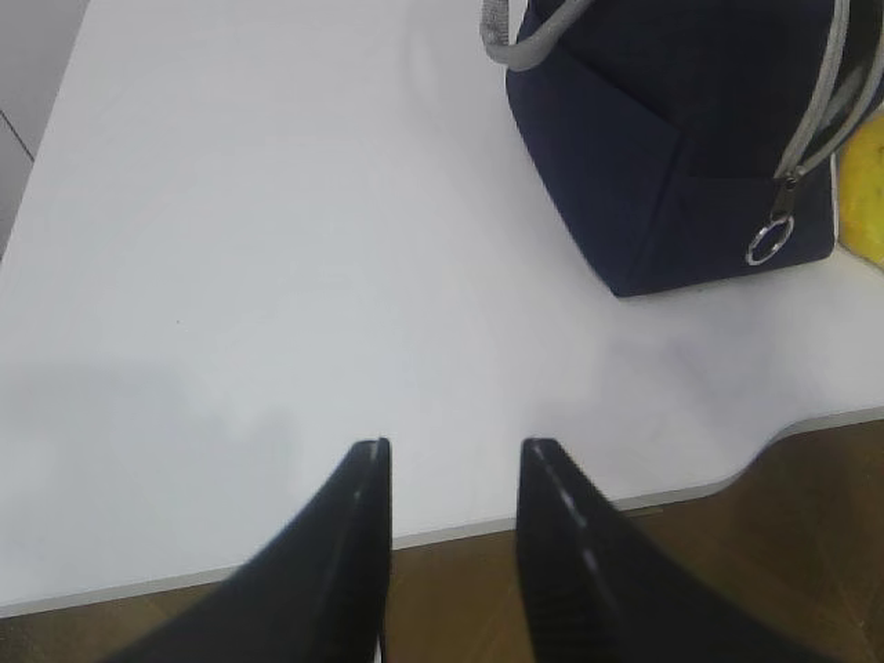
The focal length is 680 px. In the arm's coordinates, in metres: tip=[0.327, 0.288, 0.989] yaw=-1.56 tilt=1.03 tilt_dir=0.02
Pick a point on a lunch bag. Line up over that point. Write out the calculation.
Lunch bag: at (665, 125)
Going straight down, the gripper lands: below the image
Gap right in the image ≈ 0.099 m
Gap up in the image ≈ 0.217 m
Image right, in the arm's axes = (cos(yaw), sin(yaw)) = (cos(-1.56), sin(-1.56)) = (0.011, -1.000)
Image up, in the arm's axes = (-sin(yaw), cos(yaw)) = (1.000, 0.011)
Move = gap right × image right + gap up × image up = 0.099 × (0.011, -1.000) + 0.217 × (1.000, 0.011) = (0.218, -0.097) m
New position = tip + move = (0.327, 0.288) + (0.218, -0.097) = (0.545, 0.191) m
Length of the move = √(0.218² + (-0.097)²) = 0.239 m
Lined up already (within 0.02 m)? 0.239 ≥ 0.02, so no
